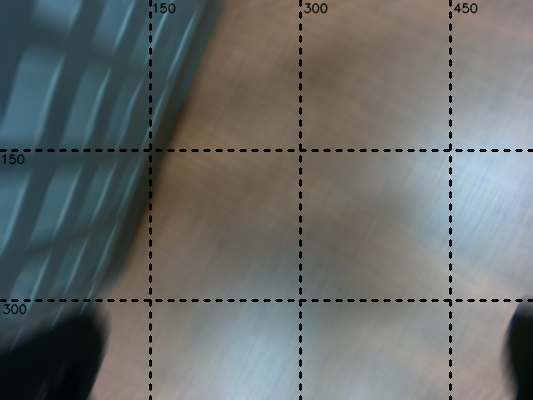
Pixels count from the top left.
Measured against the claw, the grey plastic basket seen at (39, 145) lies left.
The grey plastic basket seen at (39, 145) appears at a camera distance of 0.109 meters.
